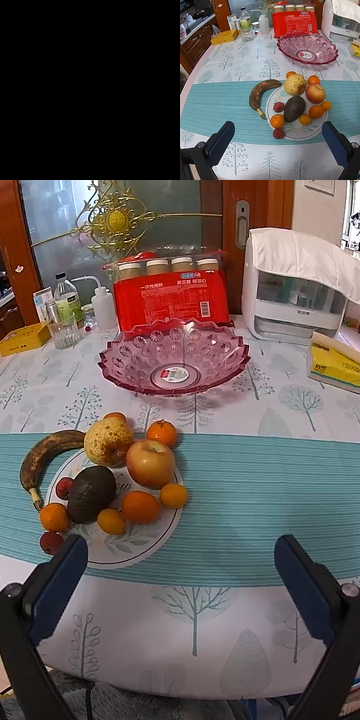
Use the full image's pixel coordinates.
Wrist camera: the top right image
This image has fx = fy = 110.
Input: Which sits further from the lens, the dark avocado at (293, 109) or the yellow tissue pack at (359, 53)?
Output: The yellow tissue pack sits farther back.
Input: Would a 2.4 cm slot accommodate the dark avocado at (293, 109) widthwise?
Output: No
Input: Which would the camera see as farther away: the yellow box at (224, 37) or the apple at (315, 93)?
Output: That would be the yellow box.
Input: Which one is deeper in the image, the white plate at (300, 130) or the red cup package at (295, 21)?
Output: The red cup package is further.
